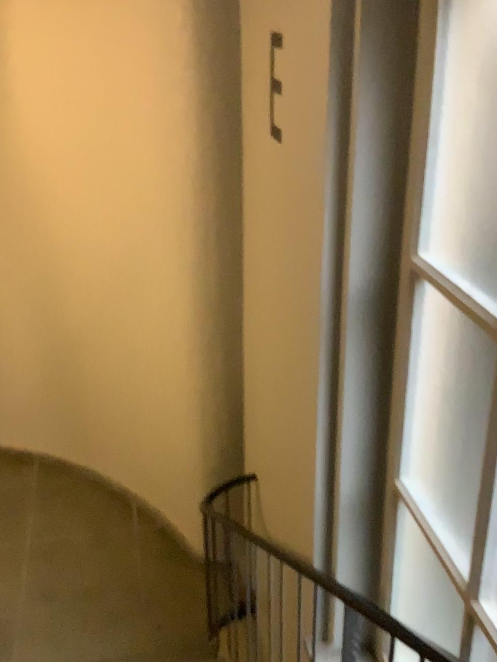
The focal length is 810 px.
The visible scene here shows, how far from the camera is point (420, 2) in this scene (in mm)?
2374

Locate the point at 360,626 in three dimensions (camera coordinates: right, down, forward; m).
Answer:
(0.30, 0.80, 2.16)

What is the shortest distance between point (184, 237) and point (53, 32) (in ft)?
5.03

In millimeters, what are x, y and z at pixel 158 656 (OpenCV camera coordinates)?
(-468, 1692, 4104)

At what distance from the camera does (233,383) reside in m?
4.56

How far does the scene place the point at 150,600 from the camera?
4.80m

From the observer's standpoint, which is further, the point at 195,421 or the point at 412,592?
the point at 195,421

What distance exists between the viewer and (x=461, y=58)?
247 centimetres

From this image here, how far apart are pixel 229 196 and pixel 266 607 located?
212cm

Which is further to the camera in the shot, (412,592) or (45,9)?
(45,9)

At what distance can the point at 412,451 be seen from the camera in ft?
9.15

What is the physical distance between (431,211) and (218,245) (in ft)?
5.95

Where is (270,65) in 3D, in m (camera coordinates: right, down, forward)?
(0.08, -1.02, 3.15)

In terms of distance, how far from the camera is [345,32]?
245 centimetres

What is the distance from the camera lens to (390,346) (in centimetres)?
279

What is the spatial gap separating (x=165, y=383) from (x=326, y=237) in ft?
7.82

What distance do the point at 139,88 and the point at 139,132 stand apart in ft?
0.78

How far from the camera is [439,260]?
8.90ft

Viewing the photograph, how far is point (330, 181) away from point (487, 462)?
3.35 feet

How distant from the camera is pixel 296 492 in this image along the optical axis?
12.0ft
